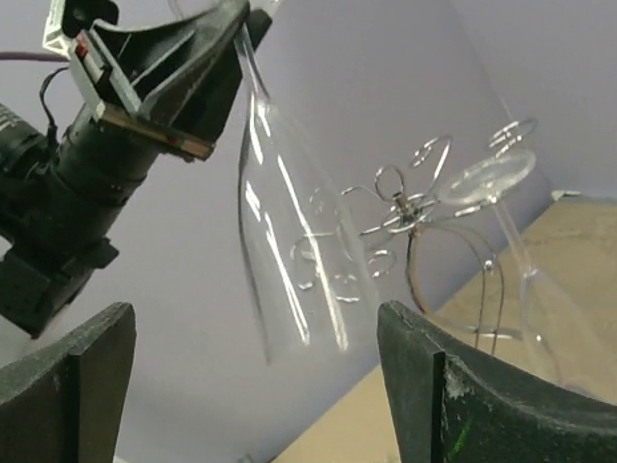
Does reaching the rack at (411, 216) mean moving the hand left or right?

right

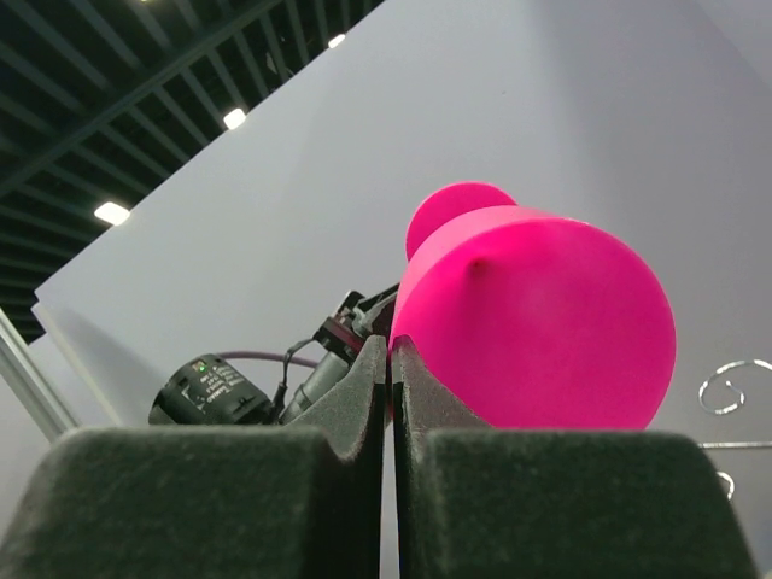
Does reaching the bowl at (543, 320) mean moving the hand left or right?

right

